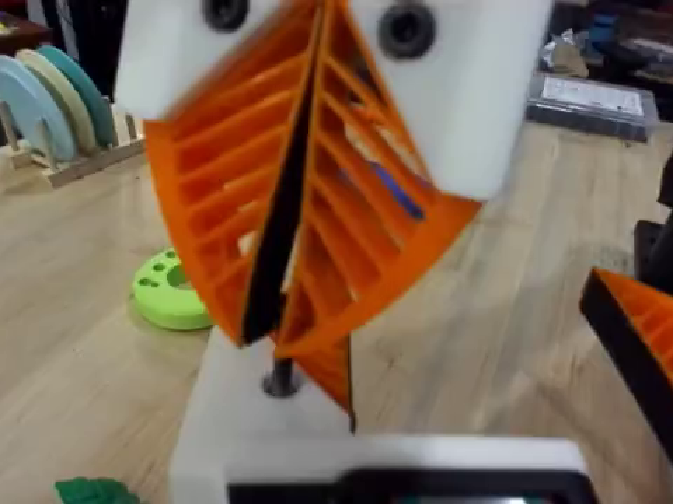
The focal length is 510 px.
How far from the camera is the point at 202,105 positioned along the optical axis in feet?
0.443

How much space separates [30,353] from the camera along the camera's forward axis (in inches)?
14.32

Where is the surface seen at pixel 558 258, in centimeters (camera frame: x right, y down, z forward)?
(22.0, 0.6, 50.1)

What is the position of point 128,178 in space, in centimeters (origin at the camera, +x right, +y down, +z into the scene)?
(-23.0, -8.1, 57.2)

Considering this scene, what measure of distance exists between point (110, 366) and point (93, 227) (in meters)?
0.185

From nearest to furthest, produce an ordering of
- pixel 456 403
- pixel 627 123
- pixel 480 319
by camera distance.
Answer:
pixel 456 403 < pixel 480 319 < pixel 627 123

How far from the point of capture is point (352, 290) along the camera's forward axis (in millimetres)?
130

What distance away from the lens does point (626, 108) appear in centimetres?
79.1

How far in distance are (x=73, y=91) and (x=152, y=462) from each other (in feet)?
1.315

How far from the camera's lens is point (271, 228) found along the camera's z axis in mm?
131

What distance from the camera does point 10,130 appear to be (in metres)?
0.567

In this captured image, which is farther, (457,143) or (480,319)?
(480,319)

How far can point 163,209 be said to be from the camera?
0.147 metres

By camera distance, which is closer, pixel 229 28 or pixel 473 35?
pixel 473 35

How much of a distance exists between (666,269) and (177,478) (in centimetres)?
45.0

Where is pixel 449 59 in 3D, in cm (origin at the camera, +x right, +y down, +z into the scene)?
(2.4, -4.0, 10.7)

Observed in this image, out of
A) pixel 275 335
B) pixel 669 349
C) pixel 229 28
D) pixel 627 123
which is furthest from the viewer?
pixel 627 123

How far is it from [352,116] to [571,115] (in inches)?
30.10

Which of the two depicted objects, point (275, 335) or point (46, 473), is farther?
point (46, 473)

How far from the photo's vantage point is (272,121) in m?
0.134

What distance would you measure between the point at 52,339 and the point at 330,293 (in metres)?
0.319

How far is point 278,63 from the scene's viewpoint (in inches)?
5.17

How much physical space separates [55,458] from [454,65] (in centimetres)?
31.5
